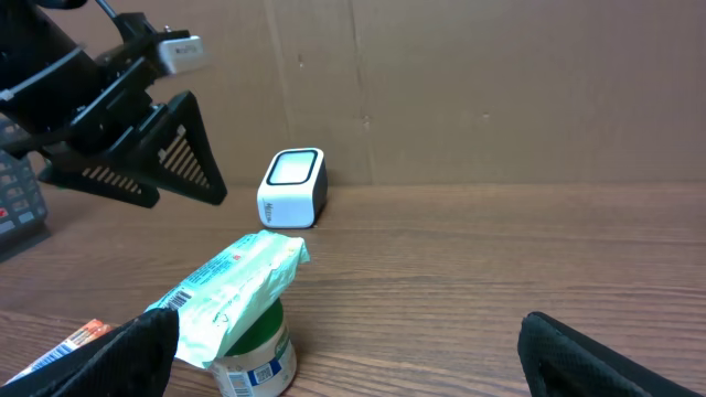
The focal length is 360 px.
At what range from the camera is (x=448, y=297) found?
0.36 m

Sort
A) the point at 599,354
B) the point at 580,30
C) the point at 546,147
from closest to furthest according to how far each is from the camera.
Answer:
the point at 599,354, the point at 580,30, the point at 546,147

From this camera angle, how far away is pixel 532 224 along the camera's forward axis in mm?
465

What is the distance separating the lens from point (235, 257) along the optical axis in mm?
286

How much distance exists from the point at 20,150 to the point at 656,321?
48.9 centimetres

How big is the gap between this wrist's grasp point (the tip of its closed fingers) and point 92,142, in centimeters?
17.9

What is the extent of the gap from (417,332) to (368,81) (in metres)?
0.40

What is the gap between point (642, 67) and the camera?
18.45 inches

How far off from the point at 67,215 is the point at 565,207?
2.969 feet

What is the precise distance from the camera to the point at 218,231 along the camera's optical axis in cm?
57.1

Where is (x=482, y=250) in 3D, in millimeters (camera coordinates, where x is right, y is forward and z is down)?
(159, 428, 64)

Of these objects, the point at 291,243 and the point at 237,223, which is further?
the point at 237,223

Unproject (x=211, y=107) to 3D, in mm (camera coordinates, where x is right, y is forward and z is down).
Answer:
(-266, 684, -172)

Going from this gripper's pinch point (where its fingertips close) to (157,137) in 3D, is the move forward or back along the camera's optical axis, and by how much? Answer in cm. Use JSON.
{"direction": "forward", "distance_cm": 10.8}

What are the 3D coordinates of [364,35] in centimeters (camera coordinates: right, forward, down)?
(2.3, 55.0, -24.9)

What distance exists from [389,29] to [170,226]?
1.578 ft

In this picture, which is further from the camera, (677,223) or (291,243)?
(677,223)

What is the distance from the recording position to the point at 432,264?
1.373 ft

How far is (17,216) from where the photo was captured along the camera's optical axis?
0.58 meters

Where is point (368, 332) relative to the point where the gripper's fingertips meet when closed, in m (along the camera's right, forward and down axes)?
(0.018, 0.243, 0.093)

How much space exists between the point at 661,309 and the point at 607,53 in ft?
1.11

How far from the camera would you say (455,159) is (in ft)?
1.95

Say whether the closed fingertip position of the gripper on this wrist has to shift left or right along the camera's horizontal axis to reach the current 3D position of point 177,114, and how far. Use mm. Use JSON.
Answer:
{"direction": "left", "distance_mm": 103}

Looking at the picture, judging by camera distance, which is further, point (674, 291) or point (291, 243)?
point (674, 291)

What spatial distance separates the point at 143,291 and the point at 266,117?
0.36 metres

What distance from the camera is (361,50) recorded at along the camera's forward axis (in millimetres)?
560

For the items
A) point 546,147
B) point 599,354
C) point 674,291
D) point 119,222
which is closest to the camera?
point 599,354
